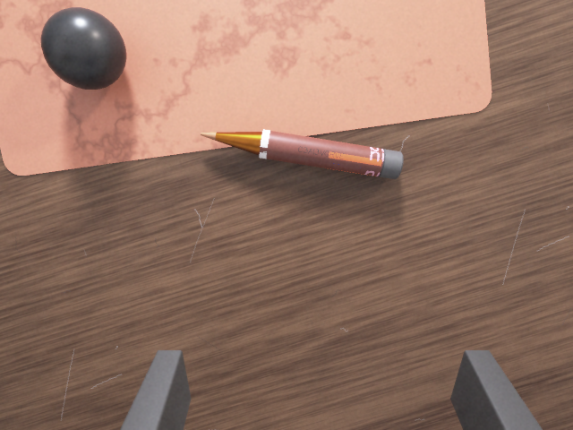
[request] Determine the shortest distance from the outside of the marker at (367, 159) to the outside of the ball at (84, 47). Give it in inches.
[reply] 2.2
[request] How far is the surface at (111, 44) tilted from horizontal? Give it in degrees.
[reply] 63
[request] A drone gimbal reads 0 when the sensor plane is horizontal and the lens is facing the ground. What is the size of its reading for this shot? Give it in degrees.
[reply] 6
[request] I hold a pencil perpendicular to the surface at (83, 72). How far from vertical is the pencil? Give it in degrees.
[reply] 50
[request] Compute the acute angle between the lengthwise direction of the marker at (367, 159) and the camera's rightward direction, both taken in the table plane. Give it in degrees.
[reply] 9
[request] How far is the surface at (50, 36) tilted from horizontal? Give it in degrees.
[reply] 24
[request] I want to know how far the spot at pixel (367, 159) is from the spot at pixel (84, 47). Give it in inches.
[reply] 6.5
